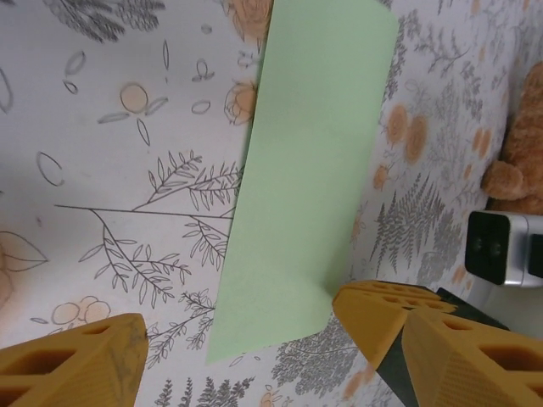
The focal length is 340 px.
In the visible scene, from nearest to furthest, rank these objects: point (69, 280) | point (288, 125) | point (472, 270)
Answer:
point (69, 280) < point (288, 125) < point (472, 270)

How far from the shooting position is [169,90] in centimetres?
11.7

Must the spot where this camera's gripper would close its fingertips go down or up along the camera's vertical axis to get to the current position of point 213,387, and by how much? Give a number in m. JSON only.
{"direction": "down", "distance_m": 0.064}

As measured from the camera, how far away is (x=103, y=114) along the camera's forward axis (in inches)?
4.10

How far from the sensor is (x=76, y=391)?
0.198ft

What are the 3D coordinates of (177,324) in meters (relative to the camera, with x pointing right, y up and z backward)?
(-0.040, -0.054, -0.148)

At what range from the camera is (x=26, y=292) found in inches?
4.04

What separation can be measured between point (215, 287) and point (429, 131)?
233 millimetres

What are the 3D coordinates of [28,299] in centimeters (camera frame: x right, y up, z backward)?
(-7.5, -3.0, -10.3)

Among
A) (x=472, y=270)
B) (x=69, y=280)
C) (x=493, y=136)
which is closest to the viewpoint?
(x=69, y=280)

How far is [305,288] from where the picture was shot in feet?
0.702

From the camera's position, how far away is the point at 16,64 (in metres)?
0.086

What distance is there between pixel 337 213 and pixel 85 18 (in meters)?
0.167

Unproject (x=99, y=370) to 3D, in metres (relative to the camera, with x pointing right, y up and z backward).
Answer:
(-0.034, -0.034, -0.067)

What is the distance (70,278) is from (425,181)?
296 millimetres

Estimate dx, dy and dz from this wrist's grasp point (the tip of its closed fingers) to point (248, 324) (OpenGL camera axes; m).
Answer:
(-0.013, -0.032, -0.090)

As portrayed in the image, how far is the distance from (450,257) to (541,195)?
0.166m

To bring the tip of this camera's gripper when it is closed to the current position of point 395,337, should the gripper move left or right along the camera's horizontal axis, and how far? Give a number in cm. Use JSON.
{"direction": "right", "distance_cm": 6.3}

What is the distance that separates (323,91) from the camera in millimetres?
175

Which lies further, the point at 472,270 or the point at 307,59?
the point at 472,270

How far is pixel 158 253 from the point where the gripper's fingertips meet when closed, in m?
0.061

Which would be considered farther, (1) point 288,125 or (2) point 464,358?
(1) point 288,125

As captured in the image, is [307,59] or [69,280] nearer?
[69,280]

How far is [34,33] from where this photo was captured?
8.7cm

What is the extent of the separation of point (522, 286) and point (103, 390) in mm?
206

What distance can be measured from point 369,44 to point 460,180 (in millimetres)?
265

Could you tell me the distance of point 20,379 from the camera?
6.0 centimetres
